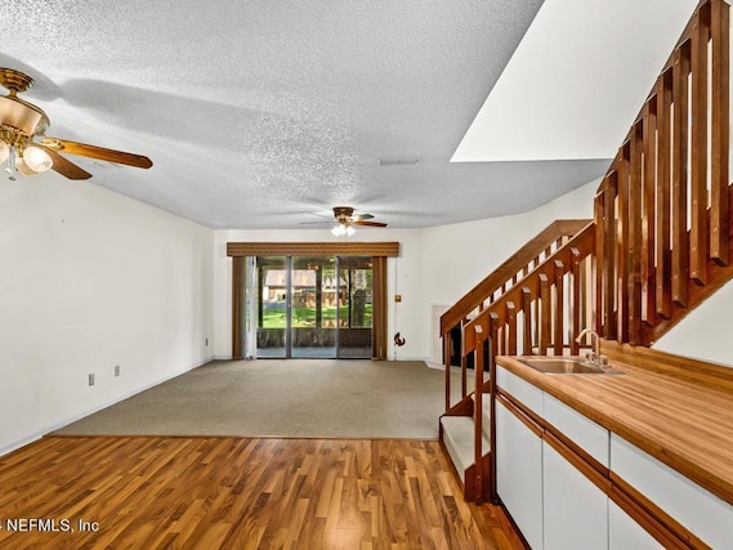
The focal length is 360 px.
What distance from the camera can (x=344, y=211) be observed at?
15.1 feet

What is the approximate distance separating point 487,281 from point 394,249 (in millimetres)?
3484

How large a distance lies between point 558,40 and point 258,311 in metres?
6.04

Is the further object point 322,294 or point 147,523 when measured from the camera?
point 322,294

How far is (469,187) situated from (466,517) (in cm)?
305

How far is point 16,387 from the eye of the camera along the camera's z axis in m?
2.98

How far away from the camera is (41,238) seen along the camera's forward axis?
10.6 feet

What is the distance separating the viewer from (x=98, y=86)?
1.93 meters

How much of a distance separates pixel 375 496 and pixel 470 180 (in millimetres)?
2950

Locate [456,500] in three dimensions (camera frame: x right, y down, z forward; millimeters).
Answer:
(569, 1424, 2285)

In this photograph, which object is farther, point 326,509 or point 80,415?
point 80,415

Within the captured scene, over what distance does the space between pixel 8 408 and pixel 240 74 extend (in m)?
3.28

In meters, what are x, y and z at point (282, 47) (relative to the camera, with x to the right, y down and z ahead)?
(-0.38, -1.04, 1.64)

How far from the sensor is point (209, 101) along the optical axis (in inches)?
82.9

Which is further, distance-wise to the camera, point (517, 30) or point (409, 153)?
point (409, 153)

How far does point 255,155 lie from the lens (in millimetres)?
2953

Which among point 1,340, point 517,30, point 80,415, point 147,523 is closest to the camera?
point 517,30

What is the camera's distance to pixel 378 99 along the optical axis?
6.87ft

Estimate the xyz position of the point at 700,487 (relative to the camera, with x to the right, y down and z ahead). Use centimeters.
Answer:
(78, 50, 85)

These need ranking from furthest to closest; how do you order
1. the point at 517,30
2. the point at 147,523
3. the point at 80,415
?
the point at 80,415 → the point at 147,523 → the point at 517,30

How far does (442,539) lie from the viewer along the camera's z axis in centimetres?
194

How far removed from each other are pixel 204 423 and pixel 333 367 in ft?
8.59

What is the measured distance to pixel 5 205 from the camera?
2.93 m
